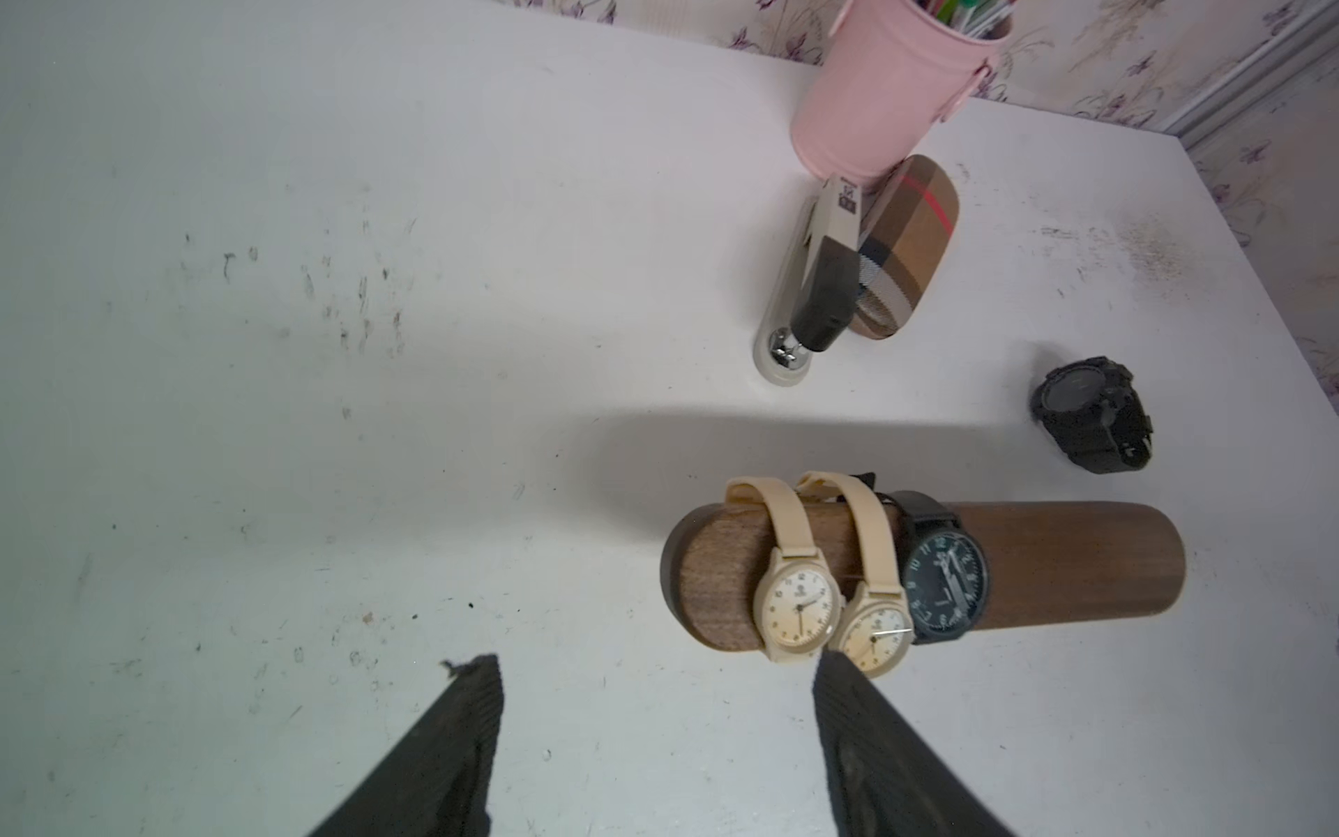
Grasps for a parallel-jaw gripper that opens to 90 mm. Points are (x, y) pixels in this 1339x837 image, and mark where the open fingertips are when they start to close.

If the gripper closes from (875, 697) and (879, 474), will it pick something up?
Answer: Yes

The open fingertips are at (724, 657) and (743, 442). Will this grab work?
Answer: No

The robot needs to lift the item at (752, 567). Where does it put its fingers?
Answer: [[925, 483], [951, 670]]

